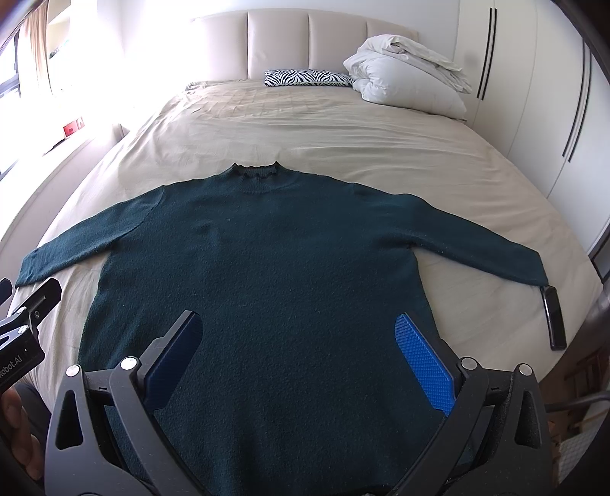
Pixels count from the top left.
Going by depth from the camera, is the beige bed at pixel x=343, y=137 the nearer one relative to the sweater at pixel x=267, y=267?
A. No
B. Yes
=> A
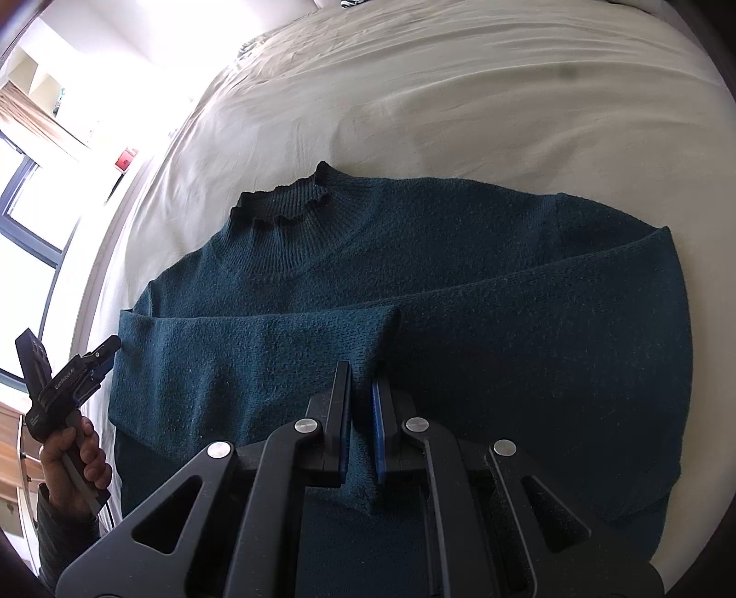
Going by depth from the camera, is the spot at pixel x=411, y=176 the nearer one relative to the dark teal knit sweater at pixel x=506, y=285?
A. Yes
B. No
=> B
